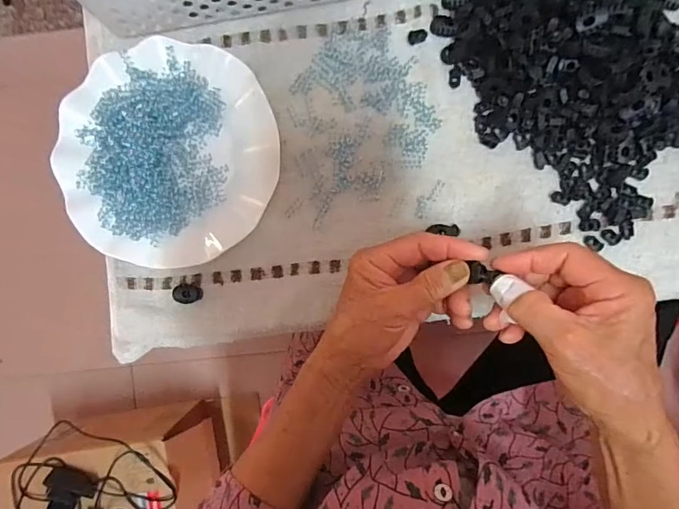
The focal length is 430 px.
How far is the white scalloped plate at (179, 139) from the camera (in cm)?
36.4
